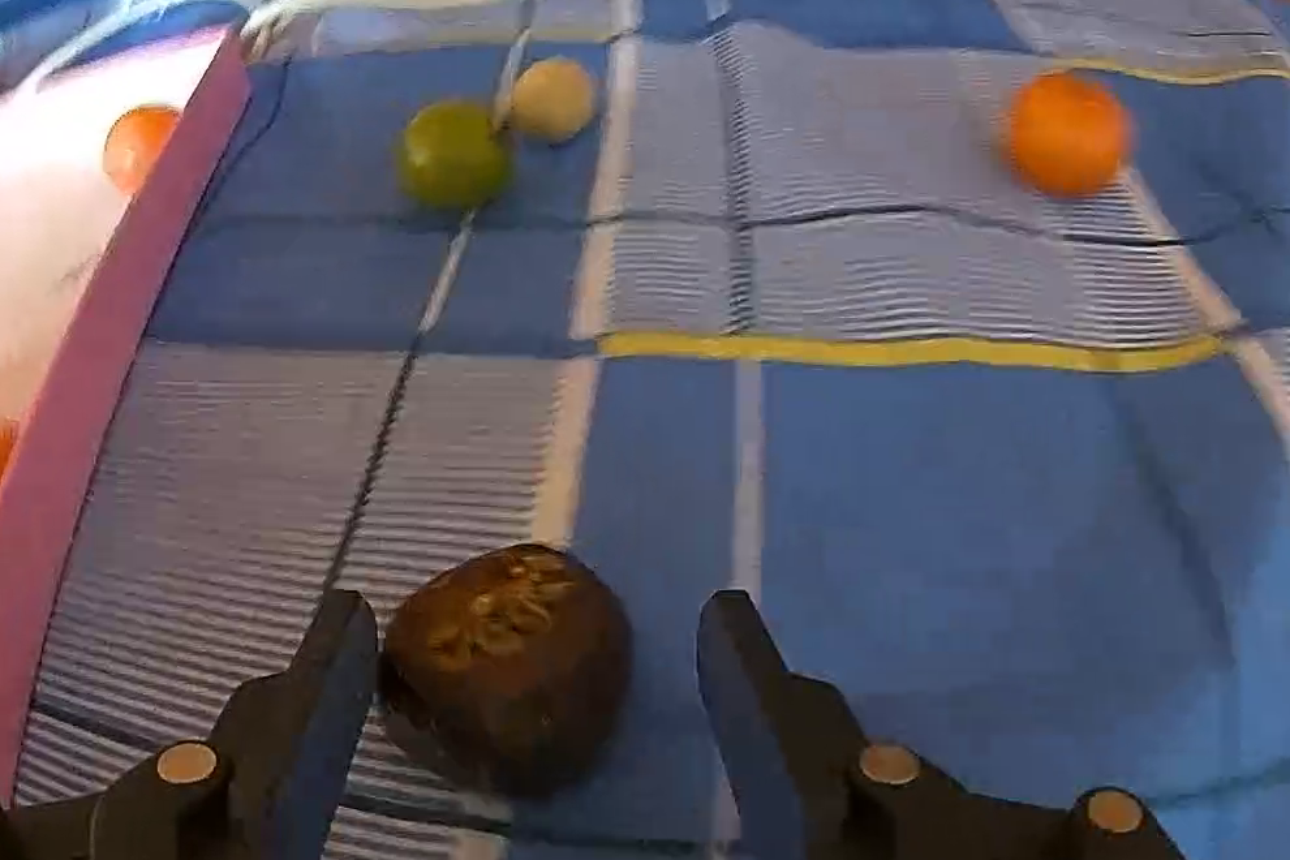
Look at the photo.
If this photo were mirrored horizontally, which would appear on the left, the orange @ [1070, 133] or the dark round fruit @ [504, 669]?
=> The orange
Suppose the orange @ [1070, 133] were placed in the dark round fruit @ [504, 669]'s spot. Would it appear smaller in the camera image than it does now?
=> No
If a grayscale depth render shows close things white and distant things black, which would be whiter, the dark round fruit @ [504, 669] or the orange @ [1070, 133]?
=> The dark round fruit
If you cut out the orange @ [1070, 133] and the green fruit @ [455, 157] and pasted them in a row keeping their left-to-right order, which would be leftmost, the orange @ [1070, 133] or the green fruit @ [455, 157]?
=> The green fruit
